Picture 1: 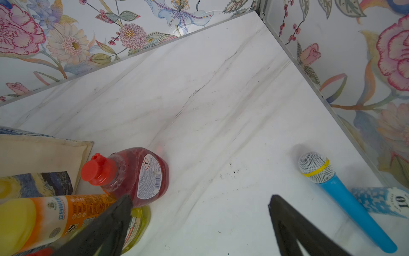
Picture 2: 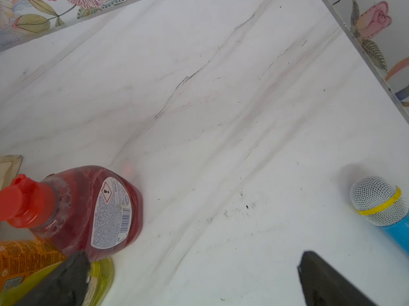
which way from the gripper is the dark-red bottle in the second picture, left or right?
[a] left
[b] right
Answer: [a] left
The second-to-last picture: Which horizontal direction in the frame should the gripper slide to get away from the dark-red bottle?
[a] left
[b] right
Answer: [b] right
